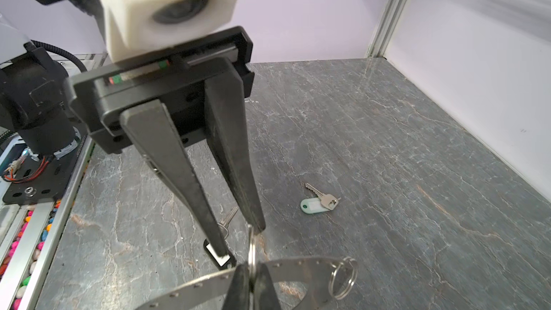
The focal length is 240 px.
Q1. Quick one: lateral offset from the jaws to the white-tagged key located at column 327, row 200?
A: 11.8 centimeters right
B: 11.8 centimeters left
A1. A

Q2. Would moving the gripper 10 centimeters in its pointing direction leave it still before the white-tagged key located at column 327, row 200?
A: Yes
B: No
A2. A

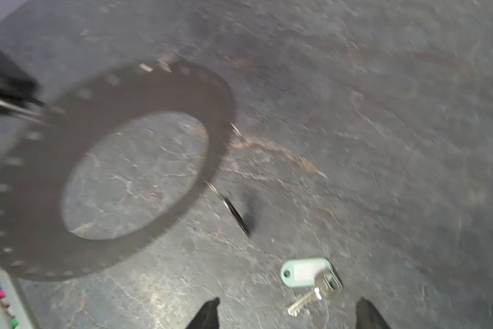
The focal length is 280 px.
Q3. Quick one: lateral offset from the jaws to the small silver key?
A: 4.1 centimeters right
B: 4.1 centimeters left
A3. A

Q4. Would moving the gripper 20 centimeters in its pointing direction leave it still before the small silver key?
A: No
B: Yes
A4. A

